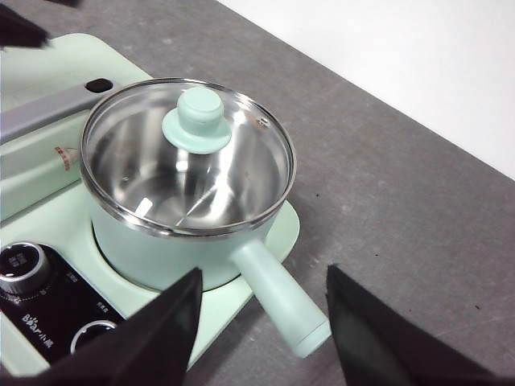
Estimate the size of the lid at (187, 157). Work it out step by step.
Real size ~ 15.5 cm
Opposite edges: (81, 157), (294, 157)
Size in pixels = 294 - 81 = 213 px
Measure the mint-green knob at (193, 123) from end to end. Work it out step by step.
Real size ~ 4.4 cm
Opposite edges: (184, 91), (203, 154)
Size in pixels = sqrt((203 - 184)**2 + (154 - 91)**2) = 66 px
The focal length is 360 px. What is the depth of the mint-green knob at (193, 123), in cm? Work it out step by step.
Distance = focal length * real size / size in pixels = 360 * 4.4 / 66 = 24.0 cm
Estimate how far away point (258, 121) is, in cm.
31.1
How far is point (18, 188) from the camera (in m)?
0.287
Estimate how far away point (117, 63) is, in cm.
40.5
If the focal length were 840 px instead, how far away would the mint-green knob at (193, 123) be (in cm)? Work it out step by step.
Distance = focal length * real size / size in pixels = 840 * 4.4 / 66 = 56.0 cm
